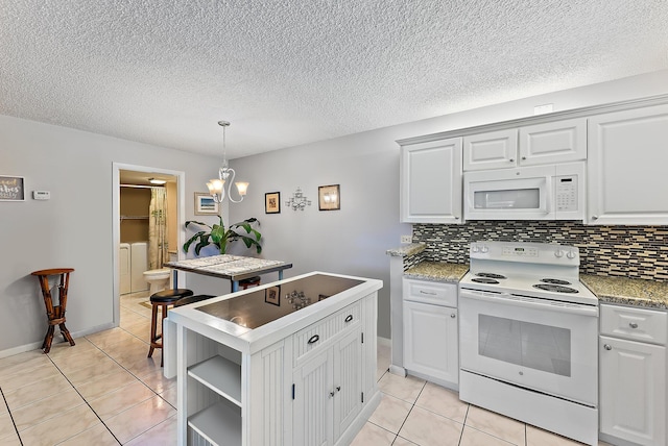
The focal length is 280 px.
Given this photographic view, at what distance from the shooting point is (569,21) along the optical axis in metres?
1.49

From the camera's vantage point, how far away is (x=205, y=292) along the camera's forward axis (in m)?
4.54

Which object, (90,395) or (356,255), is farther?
(356,255)

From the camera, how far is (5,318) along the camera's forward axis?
282 centimetres

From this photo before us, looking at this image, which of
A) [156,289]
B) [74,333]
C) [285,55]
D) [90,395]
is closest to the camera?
[285,55]

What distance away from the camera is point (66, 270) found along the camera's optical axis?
298 centimetres

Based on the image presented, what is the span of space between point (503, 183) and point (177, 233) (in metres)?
4.31

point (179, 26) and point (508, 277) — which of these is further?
point (508, 277)

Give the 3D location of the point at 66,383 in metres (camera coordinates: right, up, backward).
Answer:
(-2.26, -1.36, -2.37)

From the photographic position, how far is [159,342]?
3059mm

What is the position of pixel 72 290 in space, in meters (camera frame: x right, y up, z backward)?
(-3.02, -0.78, -3.23)

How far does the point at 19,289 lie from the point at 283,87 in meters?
3.42

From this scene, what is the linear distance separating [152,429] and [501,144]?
329cm

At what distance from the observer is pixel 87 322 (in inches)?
132

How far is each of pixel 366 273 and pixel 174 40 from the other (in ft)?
8.87

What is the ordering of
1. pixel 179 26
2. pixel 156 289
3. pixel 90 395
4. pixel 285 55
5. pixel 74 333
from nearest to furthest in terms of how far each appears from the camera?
pixel 179 26 → pixel 285 55 → pixel 90 395 → pixel 74 333 → pixel 156 289

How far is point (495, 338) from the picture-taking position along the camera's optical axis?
2.03 meters

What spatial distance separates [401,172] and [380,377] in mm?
1898

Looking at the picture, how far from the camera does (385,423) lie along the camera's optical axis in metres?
1.94

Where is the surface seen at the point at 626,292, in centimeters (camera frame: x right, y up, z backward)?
(185, -44, -177)

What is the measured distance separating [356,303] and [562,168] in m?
1.80

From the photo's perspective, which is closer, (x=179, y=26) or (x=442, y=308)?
(x=179, y=26)

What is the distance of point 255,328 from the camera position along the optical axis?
4.10ft
